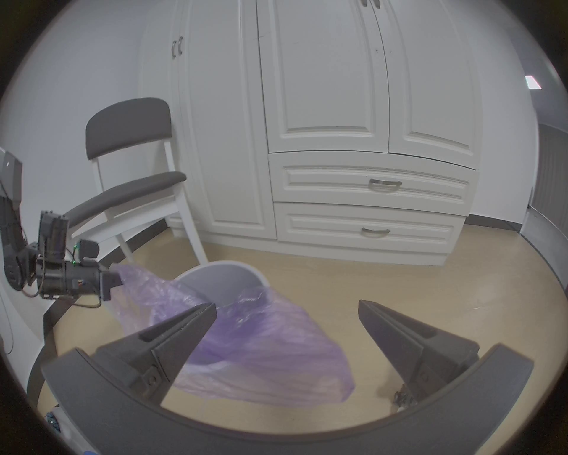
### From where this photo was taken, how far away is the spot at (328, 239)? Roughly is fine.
24 in

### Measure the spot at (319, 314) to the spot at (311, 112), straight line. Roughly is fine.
25 in

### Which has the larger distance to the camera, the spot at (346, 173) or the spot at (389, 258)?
The spot at (389, 258)

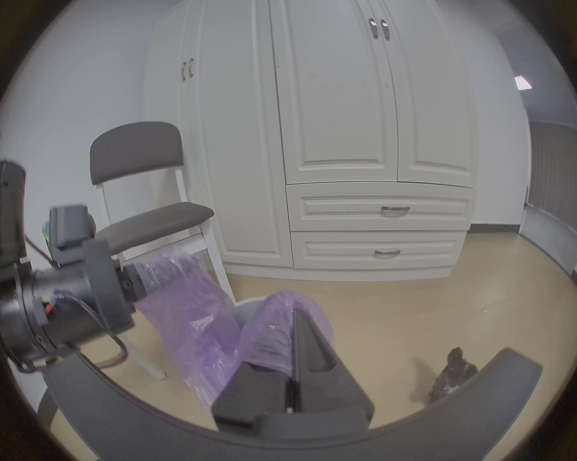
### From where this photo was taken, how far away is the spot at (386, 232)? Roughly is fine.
21 in

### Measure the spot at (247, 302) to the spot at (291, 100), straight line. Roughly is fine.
24 in

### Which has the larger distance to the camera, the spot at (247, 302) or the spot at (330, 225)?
The spot at (330, 225)

